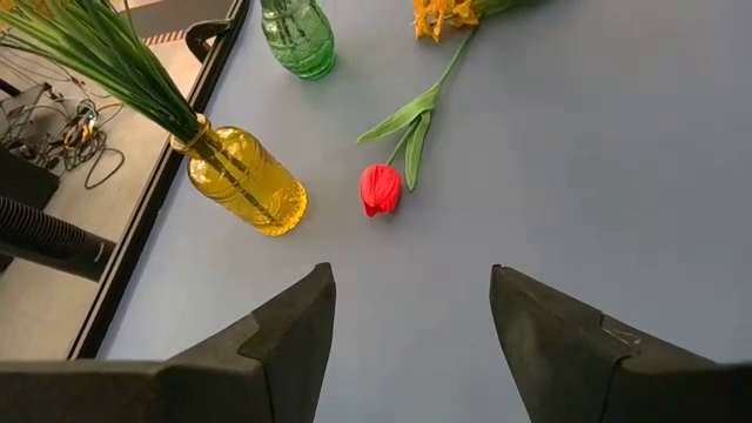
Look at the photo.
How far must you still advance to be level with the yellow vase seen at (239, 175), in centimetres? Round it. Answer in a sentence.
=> The forward offset of the yellow vase seen at (239, 175) from the gripper's fingertips along the gripper's pointing direction is 20 centimetres.
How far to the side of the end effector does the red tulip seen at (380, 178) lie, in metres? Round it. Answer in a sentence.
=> For the fingers to line up with the red tulip seen at (380, 178), the hand should shift 0.01 metres left.
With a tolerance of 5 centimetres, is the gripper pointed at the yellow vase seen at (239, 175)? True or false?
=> False.
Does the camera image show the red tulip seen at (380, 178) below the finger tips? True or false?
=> False.
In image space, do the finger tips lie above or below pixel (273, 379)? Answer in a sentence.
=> In the picture, the finger tips are above pixel (273, 379).
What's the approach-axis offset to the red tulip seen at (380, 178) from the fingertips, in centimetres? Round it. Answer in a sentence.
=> Moving straight along its axis, the tool tip reaches the level of the red tulip seen at (380, 178) after 21 centimetres.
